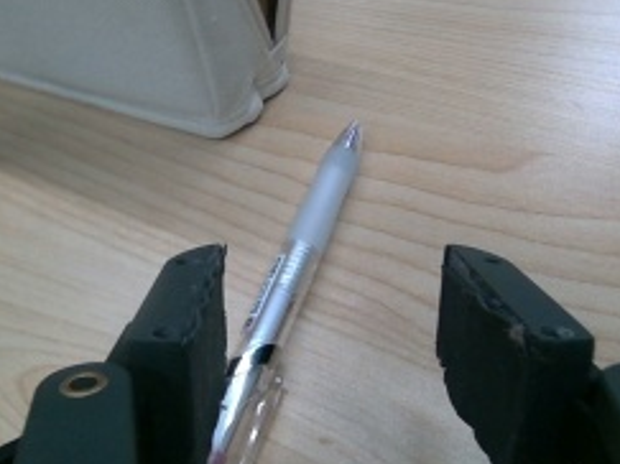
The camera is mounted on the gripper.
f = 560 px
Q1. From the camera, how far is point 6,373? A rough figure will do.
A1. 146 millimetres.

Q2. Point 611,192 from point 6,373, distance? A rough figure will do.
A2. 180 millimetres.

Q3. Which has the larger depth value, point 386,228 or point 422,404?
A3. Point 386,228.

